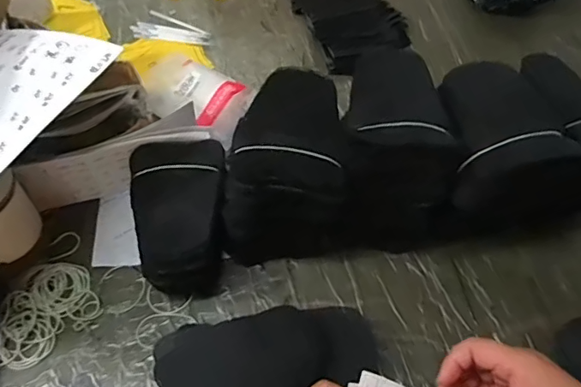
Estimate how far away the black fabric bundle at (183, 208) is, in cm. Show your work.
Opposite edges: (177, 141), (177, 297)
Physical size: about 17.4 cm
Size in pixels = 297 - 141 = 156 px
Focal length: about 500 px
Depth = focal length * physical size / size in pixels = 500 * 17.4 / 156 = 55.8 cm
